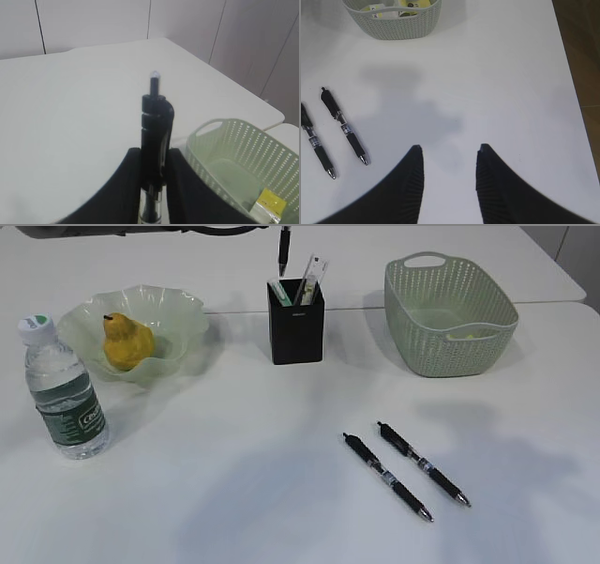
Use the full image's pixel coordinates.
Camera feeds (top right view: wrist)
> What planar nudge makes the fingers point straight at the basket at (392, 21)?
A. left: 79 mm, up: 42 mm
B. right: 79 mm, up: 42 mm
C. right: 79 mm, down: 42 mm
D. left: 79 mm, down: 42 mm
A.
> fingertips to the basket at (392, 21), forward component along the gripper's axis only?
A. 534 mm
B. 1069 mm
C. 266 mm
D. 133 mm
C.
